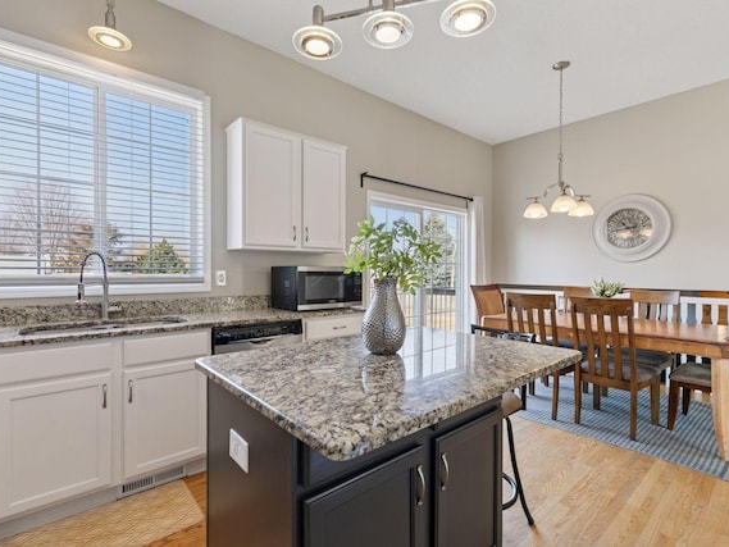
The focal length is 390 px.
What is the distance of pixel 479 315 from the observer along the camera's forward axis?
409cm

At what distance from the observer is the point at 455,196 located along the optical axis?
4905 millimetres

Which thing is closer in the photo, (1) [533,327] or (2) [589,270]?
(1) [533,327]

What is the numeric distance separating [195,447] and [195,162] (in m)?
1.96

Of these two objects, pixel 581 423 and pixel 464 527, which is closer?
pixel 464 527

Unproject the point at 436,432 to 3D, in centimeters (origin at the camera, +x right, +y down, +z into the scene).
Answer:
(21, 47, 113)

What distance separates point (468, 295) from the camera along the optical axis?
5181 mm

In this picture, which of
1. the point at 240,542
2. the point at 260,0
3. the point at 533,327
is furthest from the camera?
the point at 533,327

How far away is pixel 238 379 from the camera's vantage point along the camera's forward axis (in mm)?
1153

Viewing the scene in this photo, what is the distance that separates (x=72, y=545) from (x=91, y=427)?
0.50m

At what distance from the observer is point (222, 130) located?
294 cm

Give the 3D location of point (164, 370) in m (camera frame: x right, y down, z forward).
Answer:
(-1.11, 0.54, 2.16)

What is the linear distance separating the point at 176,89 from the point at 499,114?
3447 millimetres

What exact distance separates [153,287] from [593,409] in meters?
3.62

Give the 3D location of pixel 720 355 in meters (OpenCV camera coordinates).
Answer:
(2.23, 0.51, 2.36)

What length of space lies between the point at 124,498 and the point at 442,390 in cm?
206

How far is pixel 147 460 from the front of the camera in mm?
2125

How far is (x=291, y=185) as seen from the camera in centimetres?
299

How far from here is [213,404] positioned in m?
1.31

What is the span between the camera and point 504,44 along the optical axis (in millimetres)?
3108

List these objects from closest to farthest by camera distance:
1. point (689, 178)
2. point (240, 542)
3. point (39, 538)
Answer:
1. point (240, 542)
2. point (39, 538)
3. point (689, 178)

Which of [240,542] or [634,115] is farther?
[634,115]

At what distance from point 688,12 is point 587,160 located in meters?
2.02
